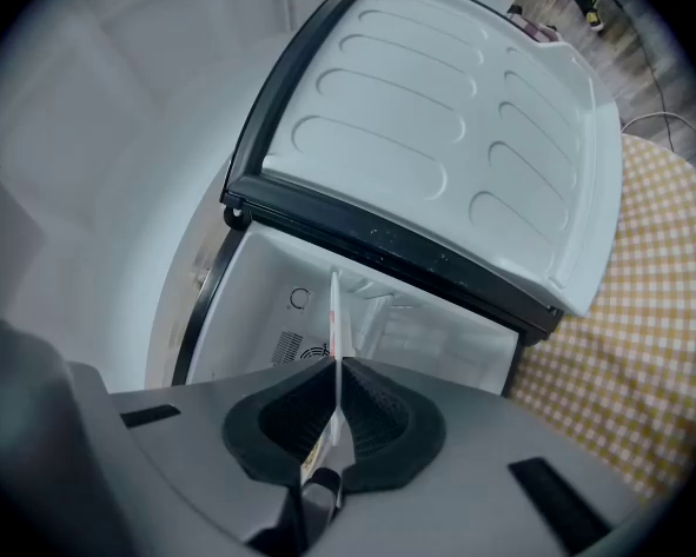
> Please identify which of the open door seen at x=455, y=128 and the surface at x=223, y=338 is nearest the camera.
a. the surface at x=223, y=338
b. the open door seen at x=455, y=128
b. the open door seen at x=455, y=128
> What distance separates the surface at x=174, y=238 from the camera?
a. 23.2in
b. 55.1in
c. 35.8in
c. 35.8in
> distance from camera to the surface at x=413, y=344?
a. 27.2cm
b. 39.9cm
b. 39.9cm
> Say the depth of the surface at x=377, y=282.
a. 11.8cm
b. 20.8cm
b. 20.8cm
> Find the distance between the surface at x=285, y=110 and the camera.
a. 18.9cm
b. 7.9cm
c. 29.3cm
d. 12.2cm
d. 12.2cm
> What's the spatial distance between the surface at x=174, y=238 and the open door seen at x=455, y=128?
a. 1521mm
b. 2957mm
a. 1521mm
